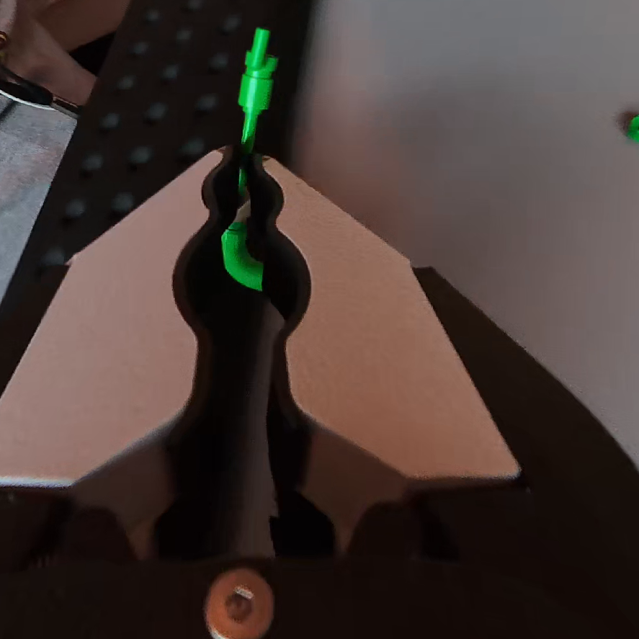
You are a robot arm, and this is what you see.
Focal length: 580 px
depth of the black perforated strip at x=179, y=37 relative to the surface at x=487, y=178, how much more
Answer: 49 millimetres.
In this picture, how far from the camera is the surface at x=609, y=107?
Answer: 174 millimetres.
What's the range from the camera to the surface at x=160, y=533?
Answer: 154 millimetres.
